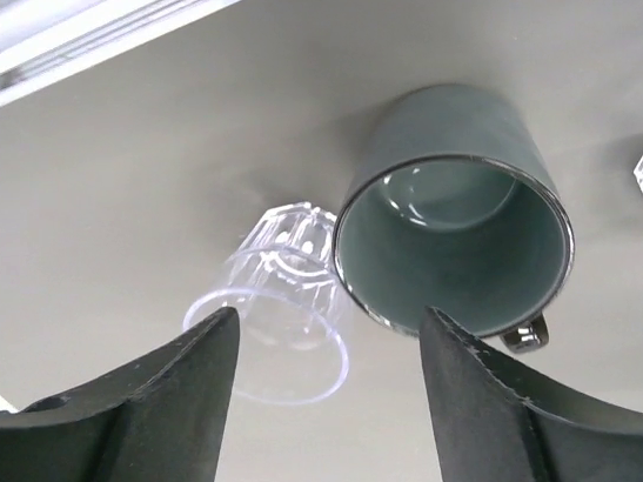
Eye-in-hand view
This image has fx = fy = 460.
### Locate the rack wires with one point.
I can't spot any rack wires.

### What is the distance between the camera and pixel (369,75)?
~22.6 cm

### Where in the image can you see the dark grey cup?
(453,218)

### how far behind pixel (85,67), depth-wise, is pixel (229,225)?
~4.3 cm

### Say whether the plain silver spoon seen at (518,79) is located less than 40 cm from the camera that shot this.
The camera can't see the plain silver spoon from here.

